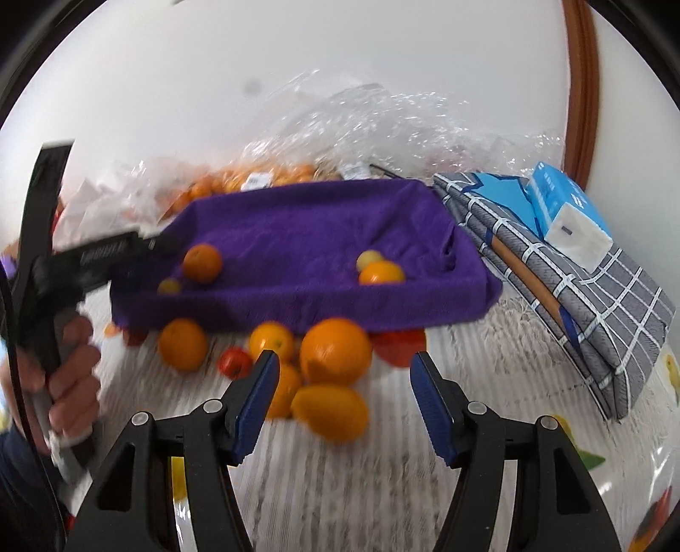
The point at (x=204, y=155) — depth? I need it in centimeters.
The point at (x=204, y=155) sits about 44.0cm away.
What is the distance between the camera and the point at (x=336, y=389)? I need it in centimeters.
13.1cm from the camera.
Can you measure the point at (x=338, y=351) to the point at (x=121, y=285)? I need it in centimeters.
Roughly 22.1cm in a straight line.
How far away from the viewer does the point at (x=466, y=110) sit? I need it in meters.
I'd say 0.368m.
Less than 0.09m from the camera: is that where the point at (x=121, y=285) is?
no
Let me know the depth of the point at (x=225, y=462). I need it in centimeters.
I'd estimate 5.9cm.
